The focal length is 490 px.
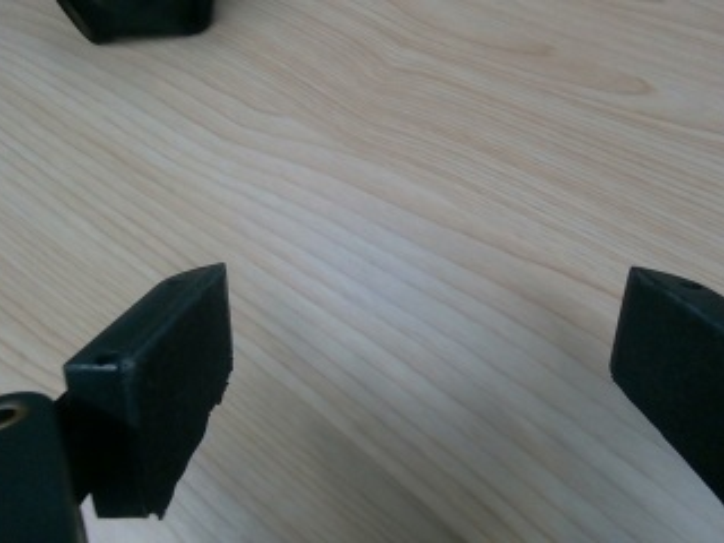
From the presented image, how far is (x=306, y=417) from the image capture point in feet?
0.417

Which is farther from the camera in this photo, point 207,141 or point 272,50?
point 272,50

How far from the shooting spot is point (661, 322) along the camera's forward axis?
3.22 inches

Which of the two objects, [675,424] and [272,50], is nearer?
[675,424]

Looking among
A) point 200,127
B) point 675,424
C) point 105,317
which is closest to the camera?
point 675,424

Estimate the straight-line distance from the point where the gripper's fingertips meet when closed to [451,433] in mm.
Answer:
37

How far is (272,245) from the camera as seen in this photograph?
0.157 m

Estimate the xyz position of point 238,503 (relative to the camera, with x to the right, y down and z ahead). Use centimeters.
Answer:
(-2.9, 5.5, 11.7)

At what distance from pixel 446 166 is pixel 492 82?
5.0 centimetres

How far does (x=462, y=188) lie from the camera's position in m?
0.165

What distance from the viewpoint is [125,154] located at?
184 mm

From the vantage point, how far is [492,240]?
0.502ft

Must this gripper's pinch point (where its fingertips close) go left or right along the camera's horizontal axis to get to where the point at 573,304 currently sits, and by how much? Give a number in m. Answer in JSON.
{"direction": "right", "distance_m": 0.049}

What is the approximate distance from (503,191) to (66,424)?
0.139m

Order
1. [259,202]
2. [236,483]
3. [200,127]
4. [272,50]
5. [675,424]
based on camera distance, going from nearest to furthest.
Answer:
[675,424] < [236,483] < [259,202] < [200,127] < [272,50]

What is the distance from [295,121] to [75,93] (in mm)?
96

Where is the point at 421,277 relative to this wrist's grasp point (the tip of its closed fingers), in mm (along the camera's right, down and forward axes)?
(7, -5, 35)

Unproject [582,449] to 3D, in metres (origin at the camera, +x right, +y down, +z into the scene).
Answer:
(0.054, 0.043, 0.119)

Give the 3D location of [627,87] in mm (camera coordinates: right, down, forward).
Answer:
(104, -72, 188)

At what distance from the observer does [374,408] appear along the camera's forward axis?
12.7 cm

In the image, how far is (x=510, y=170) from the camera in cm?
16.8

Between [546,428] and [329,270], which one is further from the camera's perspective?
[329,270]

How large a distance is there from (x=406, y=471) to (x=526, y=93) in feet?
0.483

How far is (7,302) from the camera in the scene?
152mm

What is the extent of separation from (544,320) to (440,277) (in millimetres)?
32

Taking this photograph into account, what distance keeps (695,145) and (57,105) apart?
0.245m

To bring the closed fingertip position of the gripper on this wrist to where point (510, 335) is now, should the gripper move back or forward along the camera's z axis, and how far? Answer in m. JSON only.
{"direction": "forward", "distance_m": 0.024}
